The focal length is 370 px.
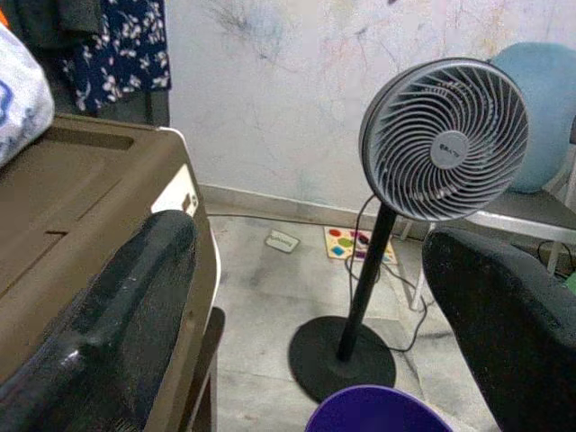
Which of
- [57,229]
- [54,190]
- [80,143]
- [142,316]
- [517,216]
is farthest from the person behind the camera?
[517,216]

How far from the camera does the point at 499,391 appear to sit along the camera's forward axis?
7.3 centimetres

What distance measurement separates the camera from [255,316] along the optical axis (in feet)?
3.510

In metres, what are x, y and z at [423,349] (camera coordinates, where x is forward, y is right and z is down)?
(1.065, 0.389, 0.383)

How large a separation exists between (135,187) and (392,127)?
0.410 metres

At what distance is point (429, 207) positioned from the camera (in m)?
0.615

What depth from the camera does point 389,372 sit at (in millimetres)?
961

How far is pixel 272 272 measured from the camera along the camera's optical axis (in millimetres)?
1235

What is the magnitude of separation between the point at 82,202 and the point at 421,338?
3.492 feet

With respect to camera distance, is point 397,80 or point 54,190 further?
point 397,80

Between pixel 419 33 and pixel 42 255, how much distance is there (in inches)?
50.24

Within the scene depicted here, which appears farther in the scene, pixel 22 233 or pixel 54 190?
pixel 54 190

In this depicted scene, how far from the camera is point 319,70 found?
1.249m

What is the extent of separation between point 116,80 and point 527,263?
1.008 m

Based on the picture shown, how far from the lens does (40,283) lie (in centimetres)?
19.4

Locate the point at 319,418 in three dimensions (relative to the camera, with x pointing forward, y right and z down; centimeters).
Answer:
(58.5, 4.8, 32.0)

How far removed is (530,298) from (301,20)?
1.296 m

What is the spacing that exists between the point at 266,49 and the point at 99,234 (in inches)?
45.22

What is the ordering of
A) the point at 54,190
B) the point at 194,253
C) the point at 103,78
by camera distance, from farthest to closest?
1. the point at 103,78
2. the point at 54,190
3. the point at 194,253

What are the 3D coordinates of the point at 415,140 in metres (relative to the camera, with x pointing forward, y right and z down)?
(0.575, 0.197, -0.122)

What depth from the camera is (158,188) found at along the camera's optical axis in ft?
1.053

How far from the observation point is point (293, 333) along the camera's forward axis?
1.042 metres

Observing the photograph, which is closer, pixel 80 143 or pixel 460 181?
pixel 80 143
